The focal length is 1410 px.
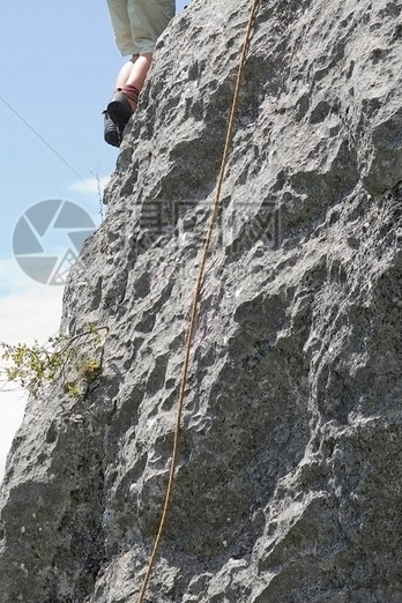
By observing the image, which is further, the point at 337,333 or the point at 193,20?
the point at 193,20

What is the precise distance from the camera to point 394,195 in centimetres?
616

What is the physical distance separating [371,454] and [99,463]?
2.25 meters

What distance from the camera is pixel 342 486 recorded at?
6.12 meters

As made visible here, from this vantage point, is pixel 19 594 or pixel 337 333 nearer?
pixel 337 333

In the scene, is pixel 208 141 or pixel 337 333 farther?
pixel 208 141

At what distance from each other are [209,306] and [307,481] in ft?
4.08

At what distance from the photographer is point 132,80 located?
29.6 ft

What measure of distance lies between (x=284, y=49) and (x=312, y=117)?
0.70 m

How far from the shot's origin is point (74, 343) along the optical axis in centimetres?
839

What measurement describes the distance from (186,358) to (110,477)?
36.0 inches

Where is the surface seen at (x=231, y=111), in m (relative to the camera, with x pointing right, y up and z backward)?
(0.17, 1.02, -7.57)

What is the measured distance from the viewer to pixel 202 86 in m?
7.90

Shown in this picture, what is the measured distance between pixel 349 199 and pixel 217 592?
6.27 feet

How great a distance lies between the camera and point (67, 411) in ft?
26.3

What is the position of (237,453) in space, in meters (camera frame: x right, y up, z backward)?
(0.17, -0.72, -6.78)

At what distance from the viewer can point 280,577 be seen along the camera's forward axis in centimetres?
628

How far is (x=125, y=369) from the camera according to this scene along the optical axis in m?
7.77

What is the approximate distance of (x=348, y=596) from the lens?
6042 millimetres

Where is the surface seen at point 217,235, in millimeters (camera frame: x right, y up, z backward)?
(88, 351, -7423)

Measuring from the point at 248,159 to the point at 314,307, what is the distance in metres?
1.16
